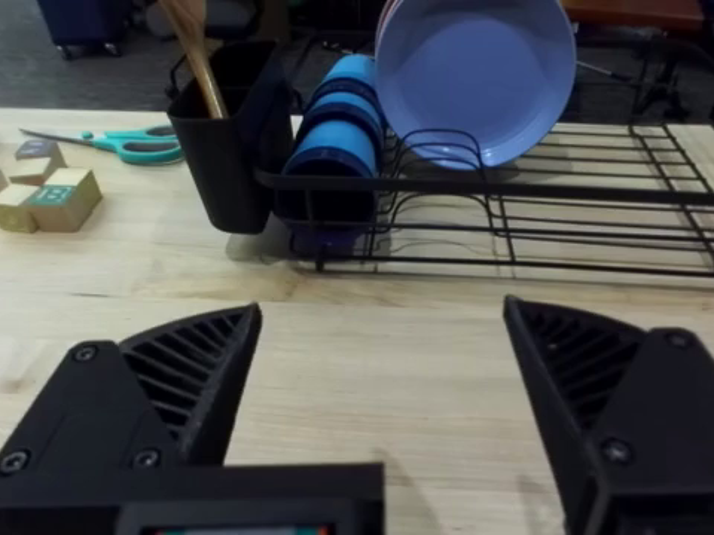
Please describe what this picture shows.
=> The picture shows a black gripper above a light wooden table, on which there are a black wire dish rack holding plates and blue cups, a black holder containing wooden utensils, a pair of teal-handled scissors, and several wooden blocks.
Find the depth of the rack at (607, 193). Answer in a sentence.
=> It's roughly 33.9cm from the lens.
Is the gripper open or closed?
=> The gripper is open.
